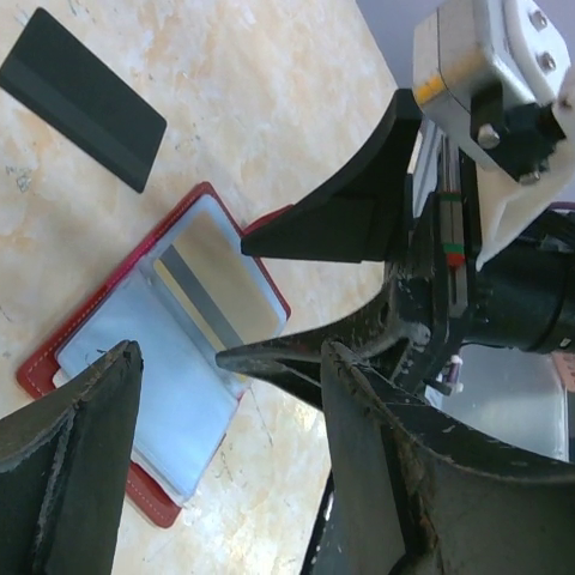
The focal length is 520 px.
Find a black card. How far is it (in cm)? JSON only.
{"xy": [58, 78], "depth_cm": 24.5}
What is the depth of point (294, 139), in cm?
39.5
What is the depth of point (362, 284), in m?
0.43
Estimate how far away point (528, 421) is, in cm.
70.6
